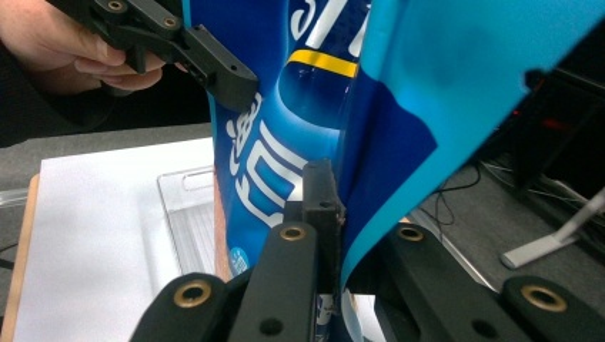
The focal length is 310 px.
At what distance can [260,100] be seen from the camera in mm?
138

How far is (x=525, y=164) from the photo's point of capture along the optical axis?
1.777 m

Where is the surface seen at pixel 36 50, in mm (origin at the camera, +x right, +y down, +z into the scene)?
(-157, -71, 182)

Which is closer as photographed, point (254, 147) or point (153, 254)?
point (254, 147)

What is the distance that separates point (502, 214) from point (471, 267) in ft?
1.537

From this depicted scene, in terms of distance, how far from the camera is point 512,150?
1916 mm

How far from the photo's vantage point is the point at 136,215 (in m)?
0.480

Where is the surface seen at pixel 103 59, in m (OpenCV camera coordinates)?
(-0.107, -0.060, 0.166)

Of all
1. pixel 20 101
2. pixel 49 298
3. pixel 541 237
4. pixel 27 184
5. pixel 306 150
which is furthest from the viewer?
pixel 541 237

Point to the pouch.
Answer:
(398, 91)

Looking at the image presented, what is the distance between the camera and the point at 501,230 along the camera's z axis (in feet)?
4.908

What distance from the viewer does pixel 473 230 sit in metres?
1.469

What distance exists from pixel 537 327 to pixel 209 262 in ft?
1.425

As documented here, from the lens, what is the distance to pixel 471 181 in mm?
1758

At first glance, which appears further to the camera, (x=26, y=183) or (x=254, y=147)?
(x=26, y=183)

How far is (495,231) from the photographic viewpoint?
1.484m

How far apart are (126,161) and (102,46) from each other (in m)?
0.464

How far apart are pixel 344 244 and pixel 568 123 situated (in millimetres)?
2036
